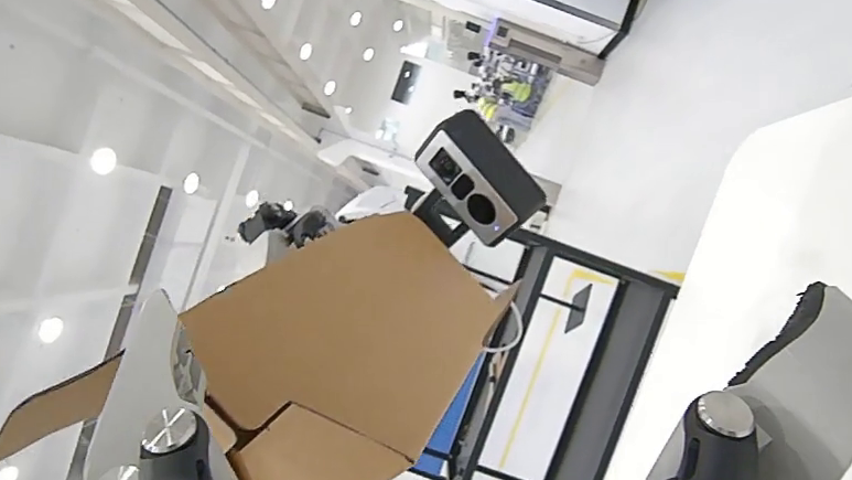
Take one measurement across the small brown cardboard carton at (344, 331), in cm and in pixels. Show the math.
Physical size ≈ 8.4 cm
Opposite edges: (299, 250), (416, 458)
Size in the image = sqrt((416 - 299)^2 + (458 - 250)^2) = 239 px
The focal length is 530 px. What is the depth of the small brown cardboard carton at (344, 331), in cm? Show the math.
Distance from the camera = focal length * physical size / size in the image = 530 * 8.4 / 239 = 18.6 cm
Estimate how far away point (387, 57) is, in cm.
581.4
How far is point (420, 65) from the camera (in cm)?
567.7
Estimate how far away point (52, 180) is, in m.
3.749
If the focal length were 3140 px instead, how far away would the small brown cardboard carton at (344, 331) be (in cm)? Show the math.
Distance from the camera = focal length * physical size / size in the image = 3140 * 8.4 / 239 = 110.4 cm
